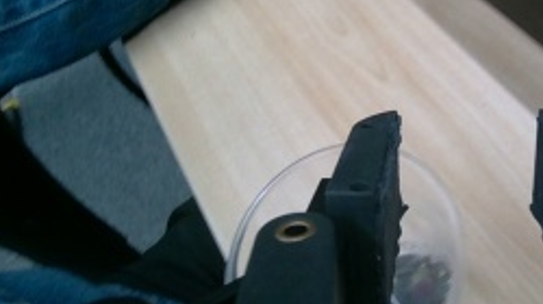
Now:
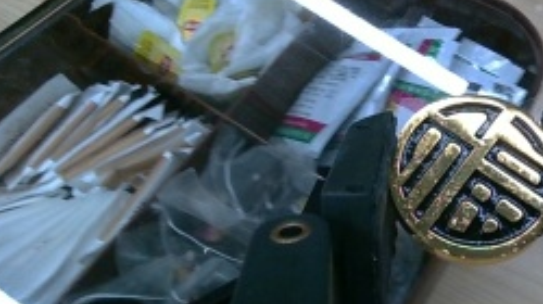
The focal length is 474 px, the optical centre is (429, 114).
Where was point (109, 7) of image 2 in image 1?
out of view
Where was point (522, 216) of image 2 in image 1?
out of view
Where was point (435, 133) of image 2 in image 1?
out of view
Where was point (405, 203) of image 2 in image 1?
moved
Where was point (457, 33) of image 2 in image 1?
out of view
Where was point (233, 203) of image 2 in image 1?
out of view
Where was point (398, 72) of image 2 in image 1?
out of view
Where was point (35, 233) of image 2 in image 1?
out of view
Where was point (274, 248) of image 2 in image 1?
on the gripper
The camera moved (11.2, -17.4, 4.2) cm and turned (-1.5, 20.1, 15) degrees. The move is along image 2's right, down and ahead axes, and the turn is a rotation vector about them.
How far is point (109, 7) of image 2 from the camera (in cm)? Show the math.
In image 1: out of view, so can't triangulate
Estimated depth ≈ 27.4 cm
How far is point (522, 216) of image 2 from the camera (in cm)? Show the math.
In image 1: out of view, so can't triangulate
Estimated depth ≈ 8.4 cm
